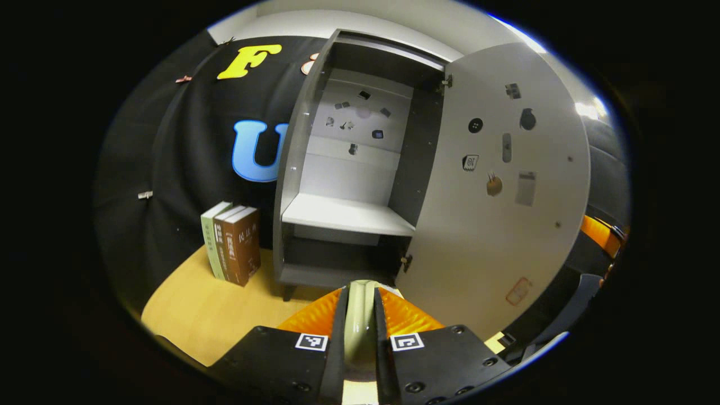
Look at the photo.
How far is the surface at [368, 172] from where the picture was taken (inches)? Reply in plain English. Seen from the camera, the surface at [368, 172] lies at a depth of 26.9 inches.
Looking at this photo, what's the depth of the surface at [385, 274] (inches)? Reply in plain English. The camera is separated from the surface at [385, 274] by 20.4 inches.
what depth is the surface at [487, 160] at
Give it in inches. Reply in plain English. The surface at [487, 160] lies at roughly 9.8 inches from the camera.
